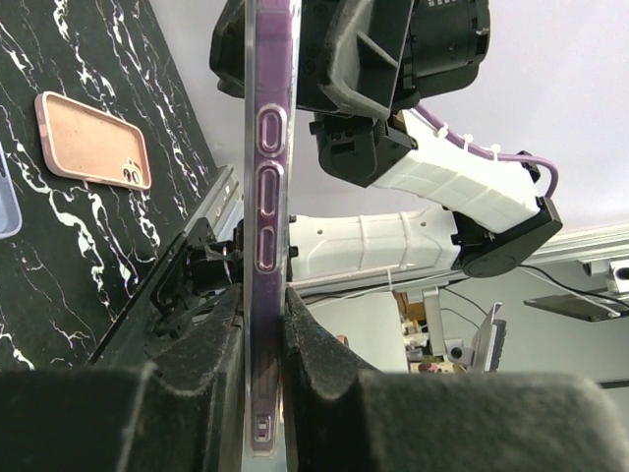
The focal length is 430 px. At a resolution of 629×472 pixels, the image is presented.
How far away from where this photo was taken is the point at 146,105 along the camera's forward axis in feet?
1.756

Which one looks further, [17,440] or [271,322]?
[271,322]

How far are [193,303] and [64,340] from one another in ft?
0.683

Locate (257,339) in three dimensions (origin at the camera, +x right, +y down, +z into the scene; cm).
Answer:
(-1.4, 2.5, 10.1)

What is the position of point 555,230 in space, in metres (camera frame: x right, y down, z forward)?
(0.242, -0.005, 0.455)

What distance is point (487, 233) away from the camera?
1.592 ft

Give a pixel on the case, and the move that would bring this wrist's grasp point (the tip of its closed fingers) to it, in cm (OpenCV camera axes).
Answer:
[270, 147], offset (0.9, -3.8, -5.8)

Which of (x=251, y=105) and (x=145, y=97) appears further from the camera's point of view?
(x=145, y=97)

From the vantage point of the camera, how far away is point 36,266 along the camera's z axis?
0.313 meters

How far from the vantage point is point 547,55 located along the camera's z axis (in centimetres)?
66.5

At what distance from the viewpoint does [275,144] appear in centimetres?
9.0

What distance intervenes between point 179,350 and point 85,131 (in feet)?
1.285

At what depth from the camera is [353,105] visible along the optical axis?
0.613 feet

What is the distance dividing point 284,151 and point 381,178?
293 mm

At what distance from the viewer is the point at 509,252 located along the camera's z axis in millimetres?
485

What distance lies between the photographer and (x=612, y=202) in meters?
0.781

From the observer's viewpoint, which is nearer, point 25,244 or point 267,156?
point 267,156

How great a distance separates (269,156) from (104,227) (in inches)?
14.65
